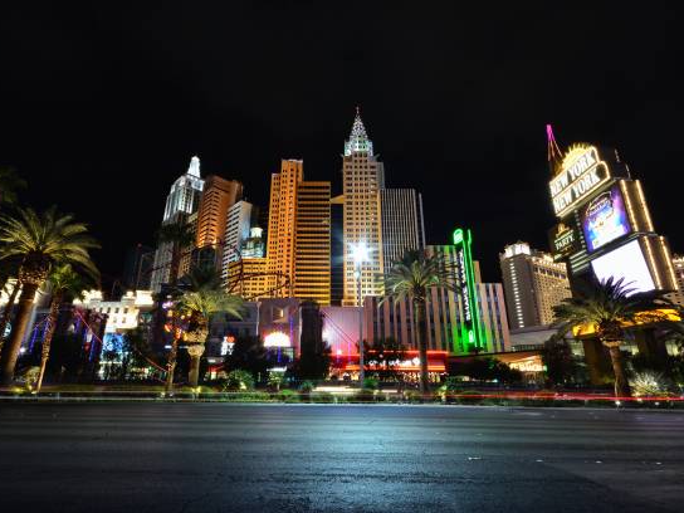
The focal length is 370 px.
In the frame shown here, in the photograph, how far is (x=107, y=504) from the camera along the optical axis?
3576 mm

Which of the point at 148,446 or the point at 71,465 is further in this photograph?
the point at 148,446

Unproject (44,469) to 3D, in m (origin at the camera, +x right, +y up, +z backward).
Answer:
(-4.10, -2.94, -4.95)

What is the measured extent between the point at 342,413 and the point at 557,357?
2110 inches

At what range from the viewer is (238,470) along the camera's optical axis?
17.0ft

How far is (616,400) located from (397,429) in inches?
928

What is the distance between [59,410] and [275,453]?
538 inches

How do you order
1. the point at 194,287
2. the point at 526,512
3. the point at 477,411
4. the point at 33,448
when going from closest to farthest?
the point at 526,512, the point at 33,448, the point at 477,411, the point at 194,287

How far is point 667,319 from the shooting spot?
4295 cm

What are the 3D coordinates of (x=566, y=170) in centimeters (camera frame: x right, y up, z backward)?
(3378, 1298, -5801)

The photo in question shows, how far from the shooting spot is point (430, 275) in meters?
40.1

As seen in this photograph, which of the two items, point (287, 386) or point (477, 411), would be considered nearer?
point (477, 411)

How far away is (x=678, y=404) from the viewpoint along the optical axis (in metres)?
24.4

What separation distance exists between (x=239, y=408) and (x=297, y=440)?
1268cm

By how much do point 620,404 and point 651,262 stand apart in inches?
1080

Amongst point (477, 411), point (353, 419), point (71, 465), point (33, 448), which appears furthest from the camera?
point (477, 411)

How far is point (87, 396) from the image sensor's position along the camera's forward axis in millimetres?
24921

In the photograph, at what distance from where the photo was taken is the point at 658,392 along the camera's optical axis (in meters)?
27.9

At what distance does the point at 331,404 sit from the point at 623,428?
53.0 feet

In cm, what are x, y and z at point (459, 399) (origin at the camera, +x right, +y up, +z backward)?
(811, -996, -2635)

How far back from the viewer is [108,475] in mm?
4702

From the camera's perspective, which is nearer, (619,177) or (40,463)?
(40,463)

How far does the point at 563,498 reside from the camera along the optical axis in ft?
13.7
